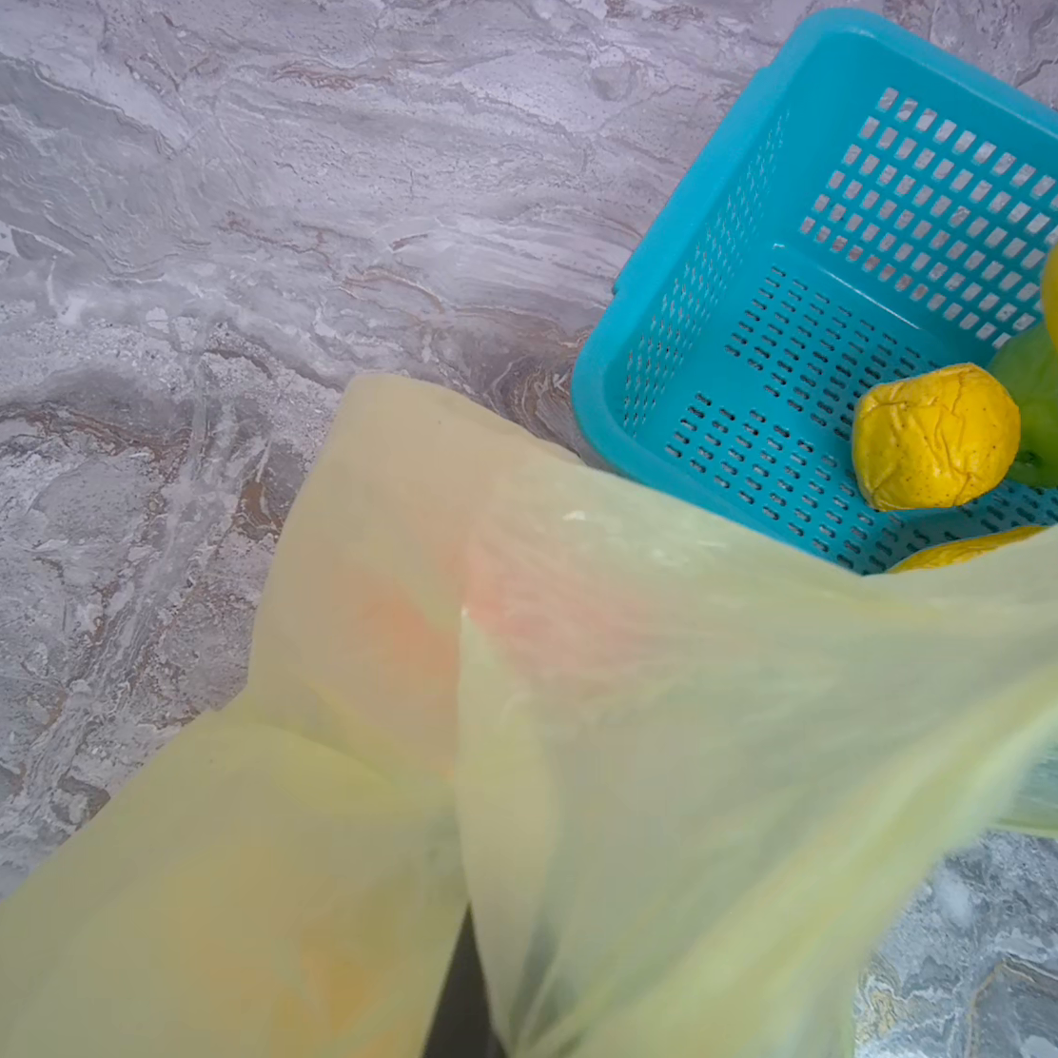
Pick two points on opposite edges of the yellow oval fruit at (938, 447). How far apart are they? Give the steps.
True size ≈ 6.0 cm
Edge pixels: (920, 376), (954, 505)
Apparent size = √((954 - 920)² + (505 - 376)²) = 133 px
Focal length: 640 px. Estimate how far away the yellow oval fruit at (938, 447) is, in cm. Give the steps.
Depth = focal length × true size / apparent size = 640 × 6.0 / 133 = 28.9 cm
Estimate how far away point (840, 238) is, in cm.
37.7
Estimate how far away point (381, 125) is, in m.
0.403
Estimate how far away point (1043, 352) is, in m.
0.318
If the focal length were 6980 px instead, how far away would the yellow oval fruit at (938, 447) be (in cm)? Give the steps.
Depth = focal length × true size / apparent size = 6980 × 6.0 / 133 = 314.9 cm
